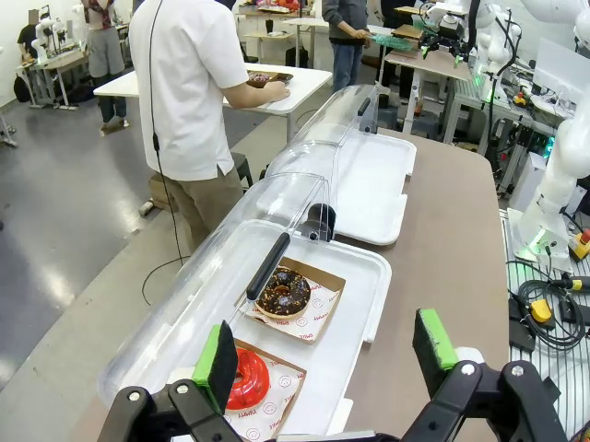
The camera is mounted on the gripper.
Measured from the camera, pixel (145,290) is 5 feet away.
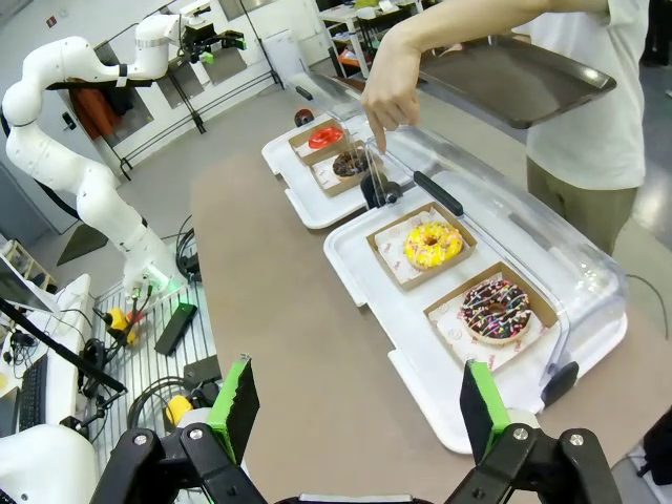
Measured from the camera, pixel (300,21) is 12 feet away.
